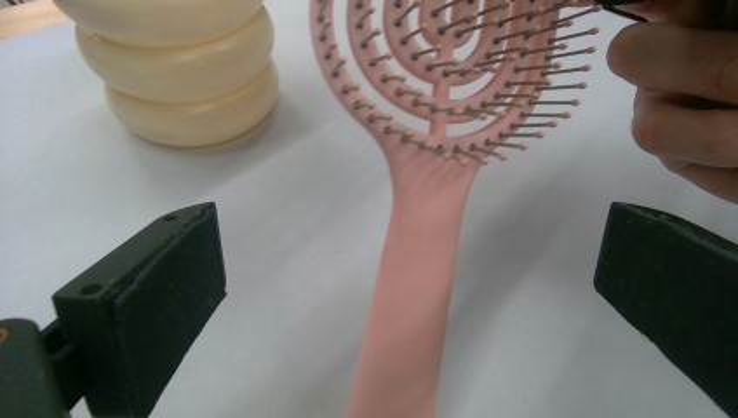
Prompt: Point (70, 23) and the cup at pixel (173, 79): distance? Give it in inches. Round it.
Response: 8 in

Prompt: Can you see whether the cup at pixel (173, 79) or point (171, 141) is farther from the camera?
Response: Point (171, 141)

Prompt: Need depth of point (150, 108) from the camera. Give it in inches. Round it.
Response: 8 in

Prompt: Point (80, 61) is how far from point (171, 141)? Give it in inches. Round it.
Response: 5 in

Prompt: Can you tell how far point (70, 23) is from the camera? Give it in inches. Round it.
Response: 12 in

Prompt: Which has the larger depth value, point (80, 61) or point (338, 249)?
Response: Point (80, 61)

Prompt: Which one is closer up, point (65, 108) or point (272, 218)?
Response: Point (272, 218)

